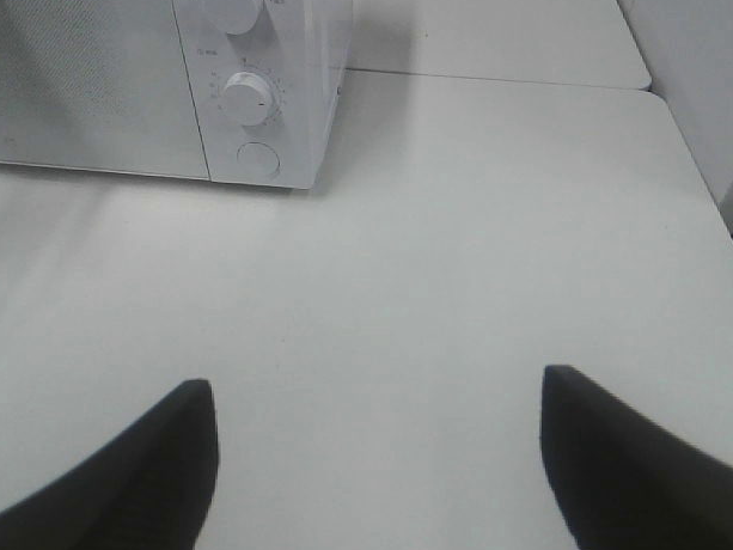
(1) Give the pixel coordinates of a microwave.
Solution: <168, 74>
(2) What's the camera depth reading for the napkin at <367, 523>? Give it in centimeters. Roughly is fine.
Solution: No napkin in view, so I can't say.
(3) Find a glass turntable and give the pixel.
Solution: I can't see the glass turntable here.
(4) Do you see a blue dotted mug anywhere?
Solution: No
